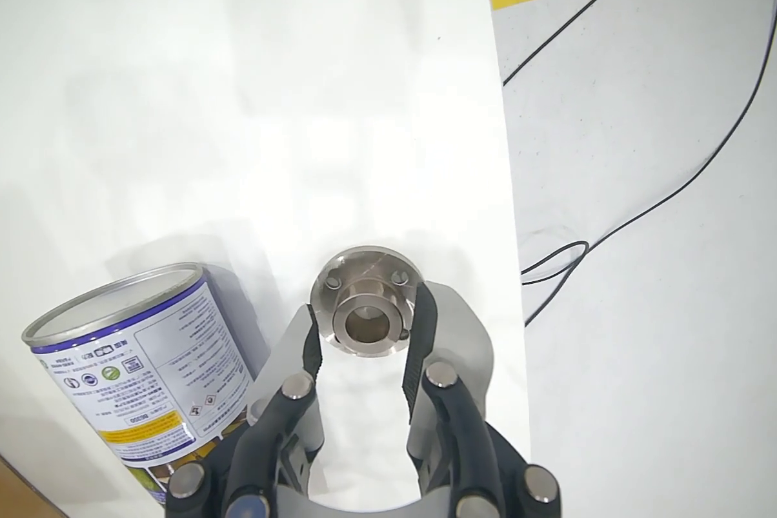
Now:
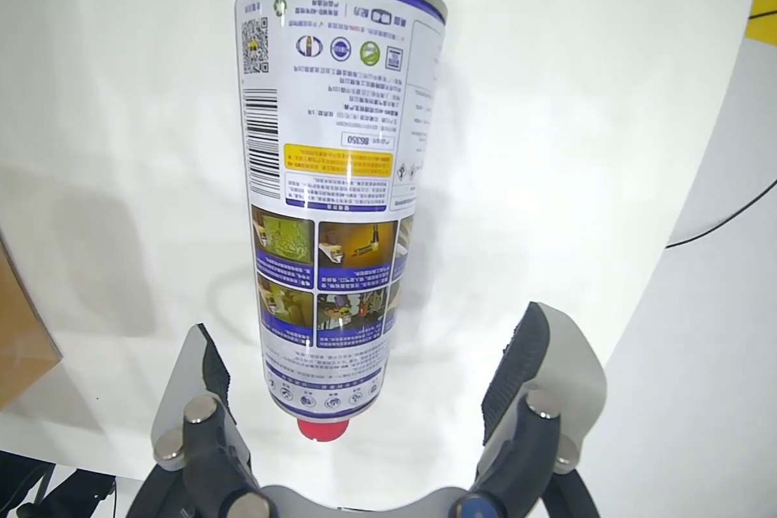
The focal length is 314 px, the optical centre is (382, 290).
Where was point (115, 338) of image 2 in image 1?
[99, 505]
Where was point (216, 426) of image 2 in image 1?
on the gripper
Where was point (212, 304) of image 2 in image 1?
hidden
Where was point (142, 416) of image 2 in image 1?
out of view
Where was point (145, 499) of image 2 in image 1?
on the gripper
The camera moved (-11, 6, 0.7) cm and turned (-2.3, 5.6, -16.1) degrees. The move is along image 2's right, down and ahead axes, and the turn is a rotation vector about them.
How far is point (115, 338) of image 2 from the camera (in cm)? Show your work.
Same point in image 1: (99, 505)
Lens distortion: too large to triangulate
Estimated depth: about 22.3 cm
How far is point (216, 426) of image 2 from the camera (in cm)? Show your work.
Same point in image 1: it moves with the camera, so can't triangulate
Estimated depth: about 7.6 cm
